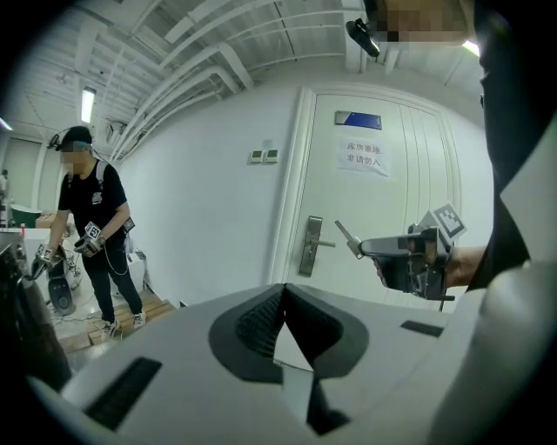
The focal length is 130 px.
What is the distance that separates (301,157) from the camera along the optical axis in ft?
2.40

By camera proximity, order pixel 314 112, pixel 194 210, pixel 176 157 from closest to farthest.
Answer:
pixel 314 112 < pixel 194 210 < pixel 176 157

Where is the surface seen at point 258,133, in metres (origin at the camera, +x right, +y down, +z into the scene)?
(-0.157, -0.639, 0.845)

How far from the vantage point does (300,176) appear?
0.73m

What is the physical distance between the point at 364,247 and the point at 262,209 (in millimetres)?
664

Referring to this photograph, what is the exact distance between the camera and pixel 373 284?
58.1cm

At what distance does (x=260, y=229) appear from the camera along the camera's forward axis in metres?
0.80

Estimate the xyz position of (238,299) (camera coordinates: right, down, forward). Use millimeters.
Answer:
(-28, 52, 77)

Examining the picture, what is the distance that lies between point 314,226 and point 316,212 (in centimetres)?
7.8

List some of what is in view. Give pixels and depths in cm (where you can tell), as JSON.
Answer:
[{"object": "lock", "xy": [312, 246], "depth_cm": 69.3}, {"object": "paper notice", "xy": [364, 156], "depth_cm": 62.3}, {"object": "key", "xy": [346, 236]}]

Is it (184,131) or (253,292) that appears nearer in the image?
(253,292)

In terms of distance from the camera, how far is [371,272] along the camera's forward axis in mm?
592

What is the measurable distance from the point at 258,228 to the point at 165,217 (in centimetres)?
122.6

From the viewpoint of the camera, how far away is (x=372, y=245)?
193mm

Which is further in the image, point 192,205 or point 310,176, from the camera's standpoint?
point 192,205

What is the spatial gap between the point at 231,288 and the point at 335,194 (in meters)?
0.94

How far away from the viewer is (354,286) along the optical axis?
0.61 metres

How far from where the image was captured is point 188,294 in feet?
3.41
